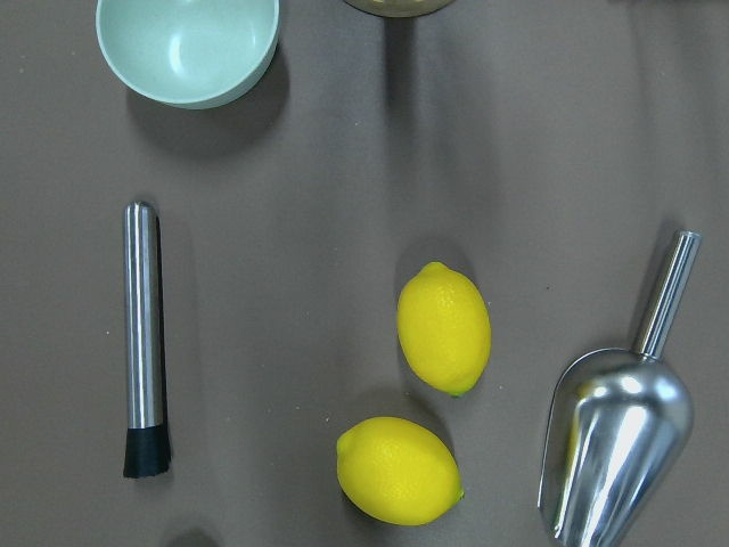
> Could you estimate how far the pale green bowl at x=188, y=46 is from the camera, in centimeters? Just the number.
42.8
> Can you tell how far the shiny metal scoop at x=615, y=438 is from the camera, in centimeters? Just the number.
36.7
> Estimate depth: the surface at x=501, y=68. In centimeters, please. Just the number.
41.8
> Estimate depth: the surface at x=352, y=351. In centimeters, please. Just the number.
40.6
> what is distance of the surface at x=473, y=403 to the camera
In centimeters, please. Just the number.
39.8
